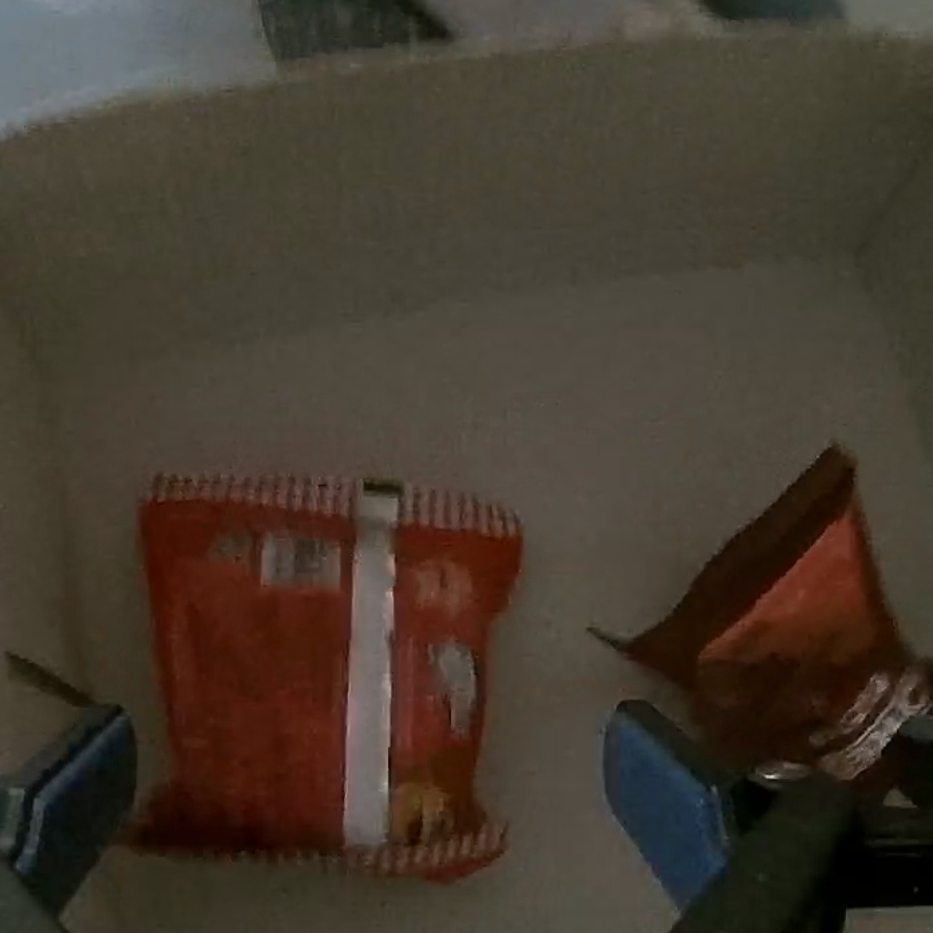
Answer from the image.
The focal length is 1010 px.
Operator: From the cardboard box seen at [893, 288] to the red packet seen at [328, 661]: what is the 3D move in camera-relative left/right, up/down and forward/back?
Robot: 0.186 m left, 0.108 m down, 0.064 m back
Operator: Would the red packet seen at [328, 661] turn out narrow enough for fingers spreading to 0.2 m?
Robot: yes
